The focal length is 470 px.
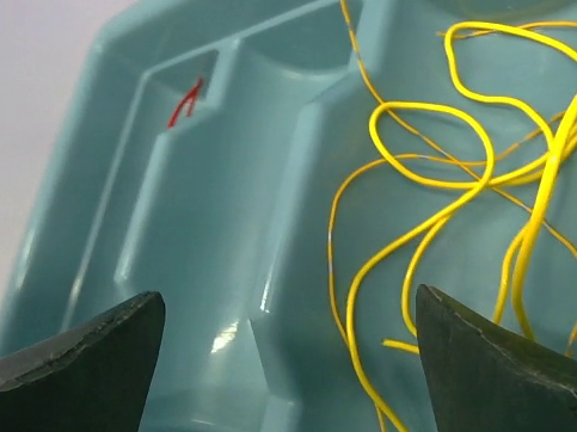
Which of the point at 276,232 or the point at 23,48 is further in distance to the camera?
the point at 23,48

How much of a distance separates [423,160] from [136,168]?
256mm

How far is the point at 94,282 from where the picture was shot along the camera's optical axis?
1.214ft

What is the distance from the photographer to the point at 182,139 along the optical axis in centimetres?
28.5

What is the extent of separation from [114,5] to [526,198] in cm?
47.0

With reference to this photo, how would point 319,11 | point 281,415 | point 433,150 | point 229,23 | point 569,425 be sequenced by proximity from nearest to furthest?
point 569,425 < point 281,415 < point 433,150 < point 319,11 < point 229,23

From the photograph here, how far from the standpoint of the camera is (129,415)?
0.118 metres

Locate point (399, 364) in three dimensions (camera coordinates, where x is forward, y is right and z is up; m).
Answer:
(0.199, 0.048, -0.064)

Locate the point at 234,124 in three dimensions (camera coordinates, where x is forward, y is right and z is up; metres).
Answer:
(0.304, -0.034, 0.058)

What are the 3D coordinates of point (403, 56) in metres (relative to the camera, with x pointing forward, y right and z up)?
(0.220, 0.053, 0.074)

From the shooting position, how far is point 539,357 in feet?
0.281

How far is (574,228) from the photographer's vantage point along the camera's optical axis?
16.8 centimetres

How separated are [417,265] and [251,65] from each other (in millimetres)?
180

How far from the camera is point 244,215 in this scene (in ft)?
0.964

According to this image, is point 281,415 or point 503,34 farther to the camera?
point 503,34

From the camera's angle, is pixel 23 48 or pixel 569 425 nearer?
pixel 569 425

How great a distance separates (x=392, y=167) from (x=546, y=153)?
62mm

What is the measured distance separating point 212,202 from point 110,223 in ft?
0.422

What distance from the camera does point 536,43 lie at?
20.9cm

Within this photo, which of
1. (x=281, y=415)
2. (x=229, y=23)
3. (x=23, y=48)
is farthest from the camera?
(x=23, y=48)

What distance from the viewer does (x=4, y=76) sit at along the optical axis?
0.456m

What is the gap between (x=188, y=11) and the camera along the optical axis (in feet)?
1.037

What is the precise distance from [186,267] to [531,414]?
23.4cm
